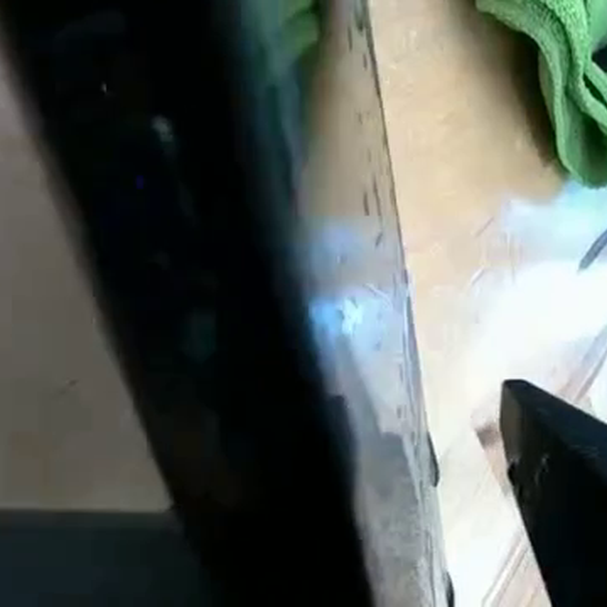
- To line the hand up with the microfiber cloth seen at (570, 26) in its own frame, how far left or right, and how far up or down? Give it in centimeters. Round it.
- The gripper should go 6 cm right and 9 cm up.
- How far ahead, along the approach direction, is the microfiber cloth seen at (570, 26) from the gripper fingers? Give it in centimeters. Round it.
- Still 13 cm.
